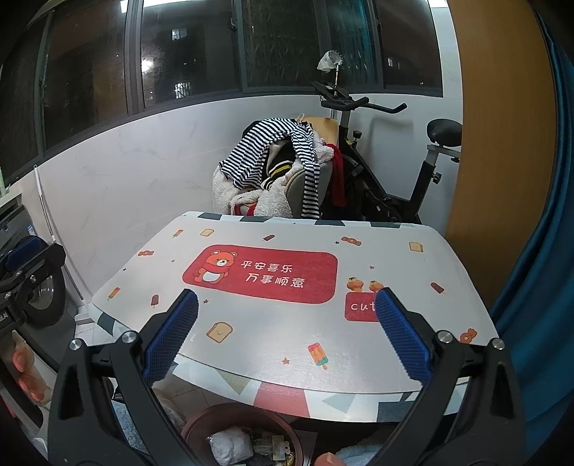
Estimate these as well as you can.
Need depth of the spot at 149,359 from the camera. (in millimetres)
Somewhere near 60 millimetres.
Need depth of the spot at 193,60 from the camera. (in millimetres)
Somewhere near 1025 millimetres.
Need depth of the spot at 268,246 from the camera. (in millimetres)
Somewhere near 618 millimetres.
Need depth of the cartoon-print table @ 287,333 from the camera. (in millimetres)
Somewhere near 361 millimetres.
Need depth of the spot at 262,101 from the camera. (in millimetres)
Somewhere near 1246 millimetres.
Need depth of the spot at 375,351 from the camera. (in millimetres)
Somewhere near 305 millimetres.
